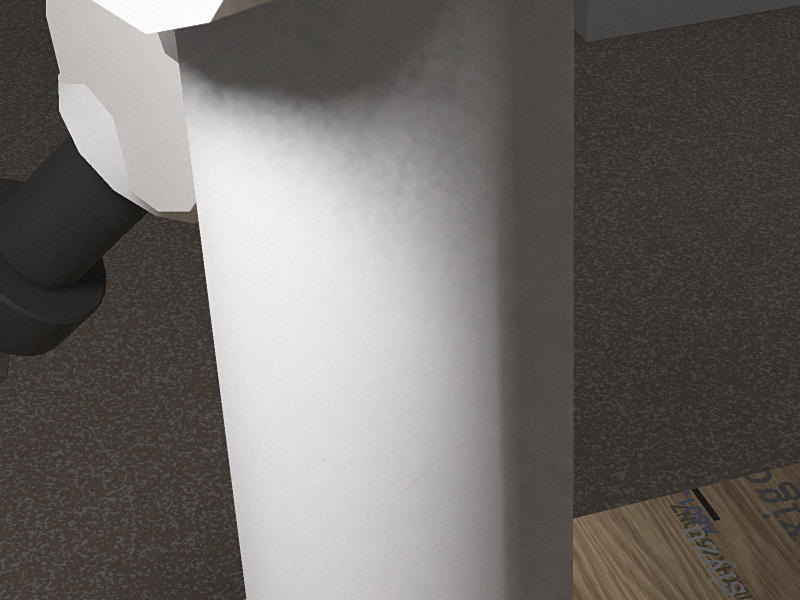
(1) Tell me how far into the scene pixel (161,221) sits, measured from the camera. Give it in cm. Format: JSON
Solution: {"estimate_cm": 259.9}
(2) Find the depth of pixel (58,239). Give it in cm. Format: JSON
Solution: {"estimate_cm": 68.8}
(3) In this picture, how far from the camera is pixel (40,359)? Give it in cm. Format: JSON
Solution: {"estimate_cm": 232.5}
